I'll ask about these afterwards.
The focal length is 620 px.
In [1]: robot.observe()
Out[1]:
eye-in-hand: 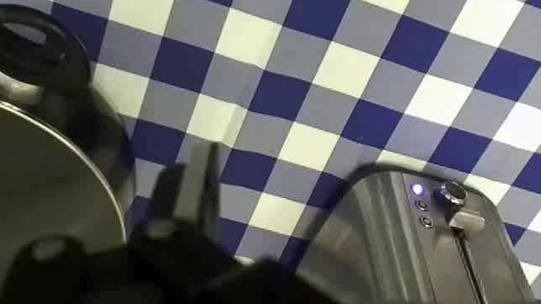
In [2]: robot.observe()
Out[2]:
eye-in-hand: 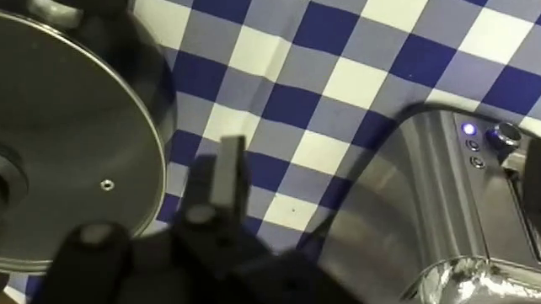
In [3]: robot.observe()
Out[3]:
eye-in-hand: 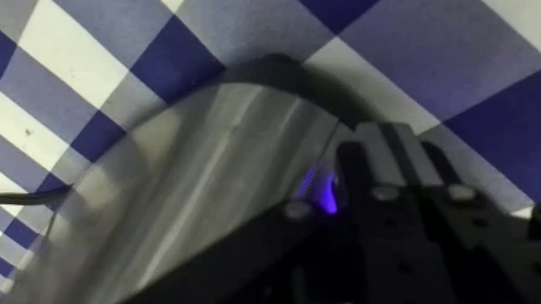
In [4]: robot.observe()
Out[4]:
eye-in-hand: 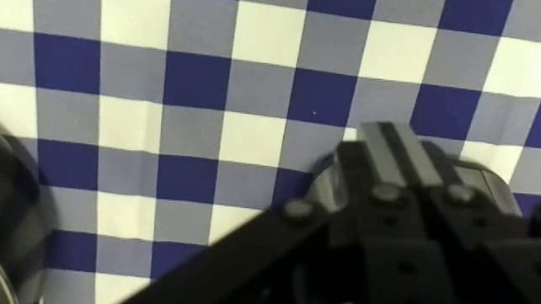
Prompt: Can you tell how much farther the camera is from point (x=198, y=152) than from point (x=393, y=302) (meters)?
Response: approximately 0.371 m

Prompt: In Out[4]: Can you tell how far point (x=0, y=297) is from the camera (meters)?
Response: approximately 0.387 m

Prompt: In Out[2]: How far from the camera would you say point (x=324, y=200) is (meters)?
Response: approximately 0.627 m

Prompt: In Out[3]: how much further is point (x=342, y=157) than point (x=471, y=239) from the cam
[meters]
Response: approximately 0.043 m

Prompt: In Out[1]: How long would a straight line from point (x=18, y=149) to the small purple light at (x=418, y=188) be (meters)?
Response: approximately 0.331 m

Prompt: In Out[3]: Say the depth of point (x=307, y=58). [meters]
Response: approximately 0.212 m

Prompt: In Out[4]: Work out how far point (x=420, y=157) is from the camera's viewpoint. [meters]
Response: approximately 0.150 m

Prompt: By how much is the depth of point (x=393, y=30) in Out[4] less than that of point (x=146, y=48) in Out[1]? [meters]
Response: 0.096 m

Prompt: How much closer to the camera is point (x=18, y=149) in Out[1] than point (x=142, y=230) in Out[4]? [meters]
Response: 0.077 m

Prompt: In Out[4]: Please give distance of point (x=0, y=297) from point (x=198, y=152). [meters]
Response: approximately 0.161 m

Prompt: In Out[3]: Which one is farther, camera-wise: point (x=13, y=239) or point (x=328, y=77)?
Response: point (x=13, y=239)

